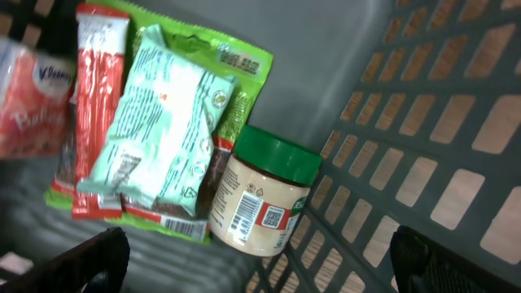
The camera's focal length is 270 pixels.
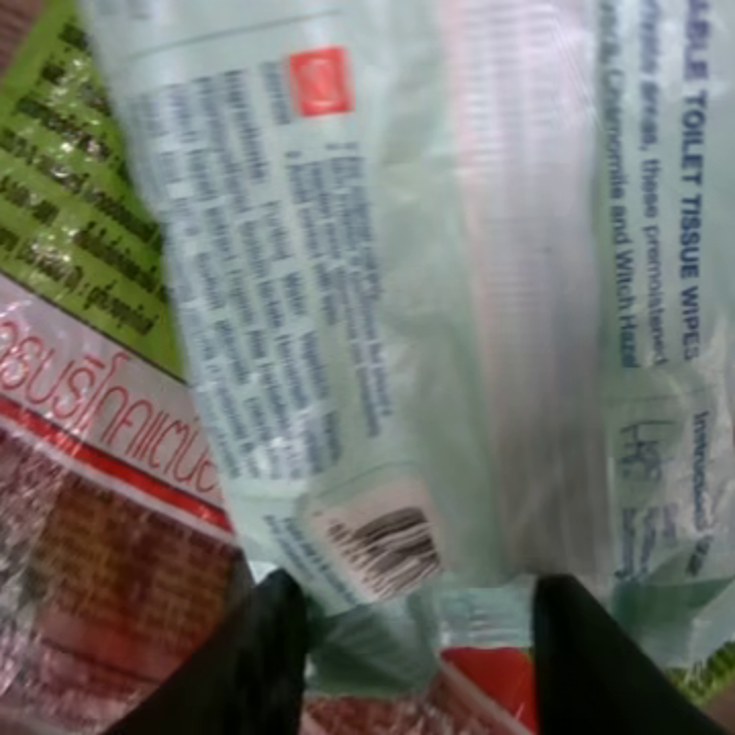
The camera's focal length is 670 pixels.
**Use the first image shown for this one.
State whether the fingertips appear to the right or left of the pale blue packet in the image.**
Right.

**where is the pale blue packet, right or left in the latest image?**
Right.

